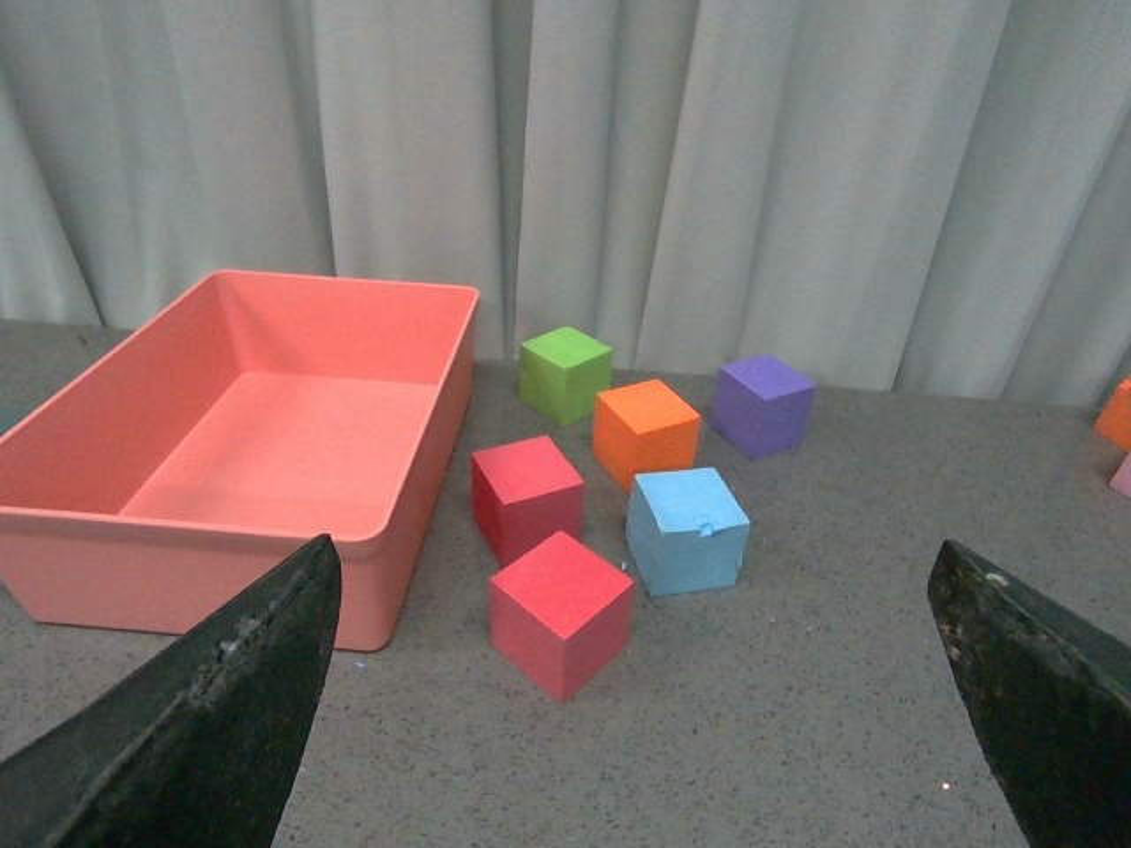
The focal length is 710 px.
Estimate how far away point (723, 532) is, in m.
0.443
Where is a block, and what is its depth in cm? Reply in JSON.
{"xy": [559, 599], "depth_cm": 38.2}
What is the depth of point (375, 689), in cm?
39.7
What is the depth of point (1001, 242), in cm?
63.2
